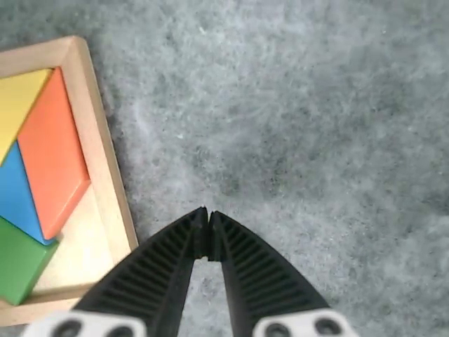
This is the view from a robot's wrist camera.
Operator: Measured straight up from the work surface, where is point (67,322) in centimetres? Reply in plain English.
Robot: Measured up from the work surface, point (67,322) is at 8.0 cm.
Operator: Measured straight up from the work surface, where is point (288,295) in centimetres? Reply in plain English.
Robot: Relative to the work surface, the height of point (288,295) is 6.3 cm.
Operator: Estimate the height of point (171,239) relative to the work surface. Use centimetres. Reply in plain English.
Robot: Relative to the work surface, the height of point (171,239) is 4.1 cm.
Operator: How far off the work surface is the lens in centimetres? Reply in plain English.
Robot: The camera is 14.1 cm above the work surface.
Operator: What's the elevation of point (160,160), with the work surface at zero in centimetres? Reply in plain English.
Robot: Measured up from the work surface, point (160,160) is at 0.0 cm.
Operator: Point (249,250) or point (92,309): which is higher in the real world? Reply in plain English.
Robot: Of point (249,250) and point (92,309), point (92,309) is higher.
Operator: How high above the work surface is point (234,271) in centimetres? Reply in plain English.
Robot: Measured up from the work surface, point (234,271) is at 5.4 cm.
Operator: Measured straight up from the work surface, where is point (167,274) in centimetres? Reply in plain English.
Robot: Measured up from the work surface, point (167,274) is at 5.8 cm.
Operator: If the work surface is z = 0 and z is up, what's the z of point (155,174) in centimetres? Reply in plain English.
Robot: Point (155,174) is 0.0 cm above the work surface.
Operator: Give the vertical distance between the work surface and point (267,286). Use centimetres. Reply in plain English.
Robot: Relative to the work surface, the height of point (267,286) is 6.1 cm.
